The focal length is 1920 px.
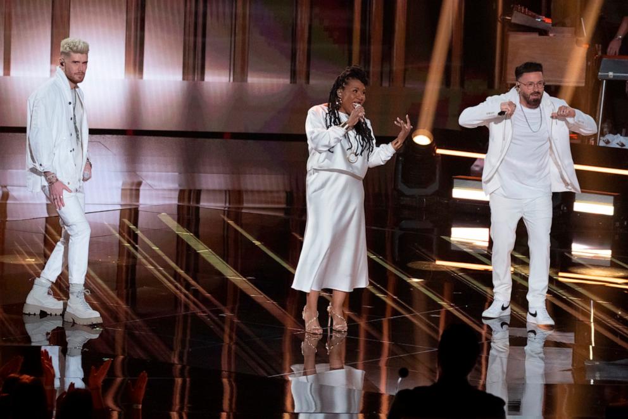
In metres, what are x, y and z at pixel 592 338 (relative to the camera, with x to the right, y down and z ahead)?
(1.76, 0.81, 12.06)

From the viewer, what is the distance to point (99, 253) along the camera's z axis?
15852mm

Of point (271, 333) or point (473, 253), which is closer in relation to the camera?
point (271, 333)

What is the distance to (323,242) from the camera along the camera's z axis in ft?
39.5

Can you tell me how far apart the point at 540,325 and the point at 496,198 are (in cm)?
97

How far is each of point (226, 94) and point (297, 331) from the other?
2795 centimetres

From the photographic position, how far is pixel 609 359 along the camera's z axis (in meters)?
11.1

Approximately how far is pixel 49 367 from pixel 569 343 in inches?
214

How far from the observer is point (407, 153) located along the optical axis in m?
23.4

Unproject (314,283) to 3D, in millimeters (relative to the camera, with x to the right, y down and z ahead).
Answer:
(2, 462, 12055)

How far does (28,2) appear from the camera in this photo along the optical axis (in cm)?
3747

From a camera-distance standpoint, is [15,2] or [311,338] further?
[15,2]

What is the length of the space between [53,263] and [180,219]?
689cm

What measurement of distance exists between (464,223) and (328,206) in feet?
28.5

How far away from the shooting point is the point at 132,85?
39.1 m

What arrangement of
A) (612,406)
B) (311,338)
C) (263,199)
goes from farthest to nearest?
(263,199)
(311,338)
(612,406)

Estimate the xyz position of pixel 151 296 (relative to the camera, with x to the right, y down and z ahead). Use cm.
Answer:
(-113, 61, 1337)

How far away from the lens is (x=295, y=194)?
23766 mm

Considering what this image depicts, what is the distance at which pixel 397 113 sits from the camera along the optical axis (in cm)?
4059

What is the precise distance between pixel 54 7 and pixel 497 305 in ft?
85.8

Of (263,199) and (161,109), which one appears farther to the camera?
(161,109)

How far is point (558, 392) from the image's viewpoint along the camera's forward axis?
9.66 meters

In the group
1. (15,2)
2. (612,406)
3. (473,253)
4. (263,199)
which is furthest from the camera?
(15,2)
